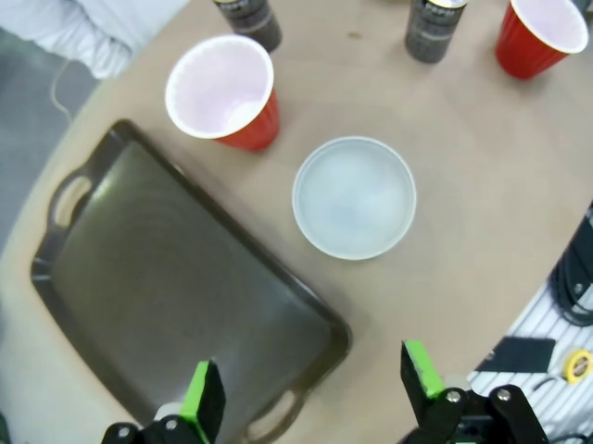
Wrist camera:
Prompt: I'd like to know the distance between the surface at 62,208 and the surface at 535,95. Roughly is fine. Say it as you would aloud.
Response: Sixty-three centimetres.

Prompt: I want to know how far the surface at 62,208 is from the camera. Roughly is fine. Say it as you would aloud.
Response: Thirty-nine centimetres.

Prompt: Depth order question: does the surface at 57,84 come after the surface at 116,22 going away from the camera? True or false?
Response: True.

